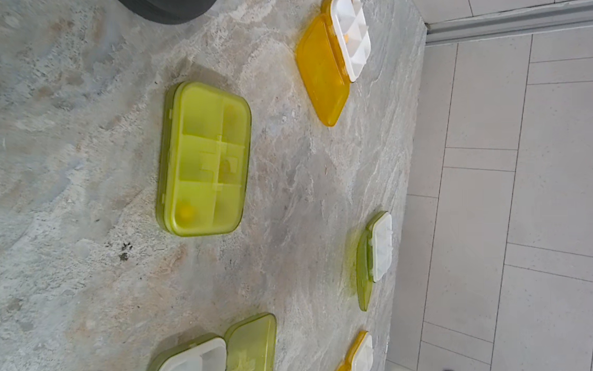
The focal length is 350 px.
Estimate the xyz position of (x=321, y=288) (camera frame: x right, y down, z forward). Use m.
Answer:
(0.027, 0.117, 0.426)

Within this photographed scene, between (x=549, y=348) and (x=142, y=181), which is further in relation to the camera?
(x=549, y=348)

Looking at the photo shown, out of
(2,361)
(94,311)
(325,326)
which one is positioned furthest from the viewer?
(325,326)

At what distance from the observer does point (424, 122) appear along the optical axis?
71.8 cm

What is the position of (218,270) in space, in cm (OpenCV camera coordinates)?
(-6.4, 6.4, 27.6)

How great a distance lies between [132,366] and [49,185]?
4.78 inches

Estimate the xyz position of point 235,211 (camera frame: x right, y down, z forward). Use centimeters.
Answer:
(-4.7, 1.9, 25.7)

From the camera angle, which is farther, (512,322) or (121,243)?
(512,322)

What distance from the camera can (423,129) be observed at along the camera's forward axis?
2.355 feet

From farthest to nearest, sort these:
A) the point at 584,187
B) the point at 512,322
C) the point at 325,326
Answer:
1. the point at 512,322
2. the point at 584,187
3. the point at 325,326

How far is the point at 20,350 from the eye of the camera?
16.3cm

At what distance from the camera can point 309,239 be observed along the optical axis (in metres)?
0.391

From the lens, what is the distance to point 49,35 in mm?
161

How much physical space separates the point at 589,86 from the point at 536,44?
0.101 meters

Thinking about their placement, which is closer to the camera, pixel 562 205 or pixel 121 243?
pixel 121 243

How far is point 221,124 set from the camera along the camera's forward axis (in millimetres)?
236

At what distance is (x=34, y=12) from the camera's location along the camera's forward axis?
0.507 ft

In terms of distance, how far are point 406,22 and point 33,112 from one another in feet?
1.808

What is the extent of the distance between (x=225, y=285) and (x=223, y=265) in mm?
17

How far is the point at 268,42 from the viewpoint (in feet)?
0.977

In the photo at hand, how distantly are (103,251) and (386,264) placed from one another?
45.5cm

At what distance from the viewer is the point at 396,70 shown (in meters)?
0.558

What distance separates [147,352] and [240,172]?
5.13 inches
